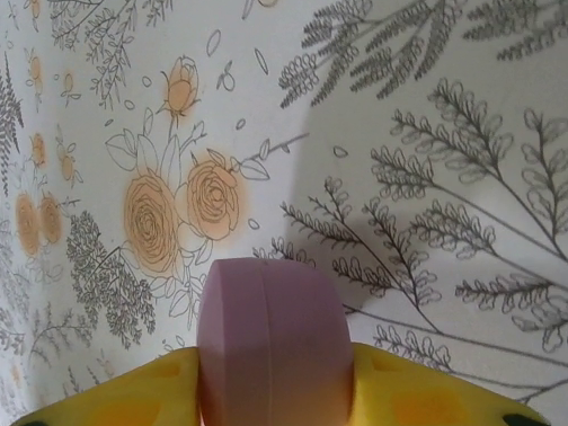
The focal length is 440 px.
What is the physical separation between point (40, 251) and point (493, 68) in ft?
0.86

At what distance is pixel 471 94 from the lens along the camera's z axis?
0.283 ft

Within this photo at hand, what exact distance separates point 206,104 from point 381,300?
8.0 cm

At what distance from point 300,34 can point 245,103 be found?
26 millimetres

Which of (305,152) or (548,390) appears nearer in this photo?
(548,390)

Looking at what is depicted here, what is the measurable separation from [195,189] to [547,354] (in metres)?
0.11

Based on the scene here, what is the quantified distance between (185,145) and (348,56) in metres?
0.07

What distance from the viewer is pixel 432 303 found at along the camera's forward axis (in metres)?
0.10

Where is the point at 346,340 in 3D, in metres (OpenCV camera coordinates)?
(0.012, 0.024, 0.084)

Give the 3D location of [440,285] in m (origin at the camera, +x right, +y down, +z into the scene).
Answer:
(0.033, 0.016, 0.096)

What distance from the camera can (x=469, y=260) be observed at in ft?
0.30

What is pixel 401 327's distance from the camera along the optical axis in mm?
104

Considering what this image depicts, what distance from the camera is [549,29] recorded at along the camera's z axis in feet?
0.25

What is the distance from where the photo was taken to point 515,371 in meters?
0.09

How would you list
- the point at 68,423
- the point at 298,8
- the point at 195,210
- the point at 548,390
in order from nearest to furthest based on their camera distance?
the point at 68,423, the point at 548,390, the point at 298,8, the point at 195,210

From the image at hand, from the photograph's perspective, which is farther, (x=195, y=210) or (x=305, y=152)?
(x=195, y=210)

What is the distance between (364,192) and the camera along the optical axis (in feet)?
0.34

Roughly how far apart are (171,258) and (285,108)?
7.8 cm

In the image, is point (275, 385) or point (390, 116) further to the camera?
point (390, 116)

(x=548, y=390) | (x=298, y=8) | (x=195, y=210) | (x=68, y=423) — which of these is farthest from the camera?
(x=195, y=210)

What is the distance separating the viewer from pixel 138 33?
16.0cm

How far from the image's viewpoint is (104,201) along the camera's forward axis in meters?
0.20

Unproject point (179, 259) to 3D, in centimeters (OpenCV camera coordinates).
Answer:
(-3.8, 1.7, 16.1)
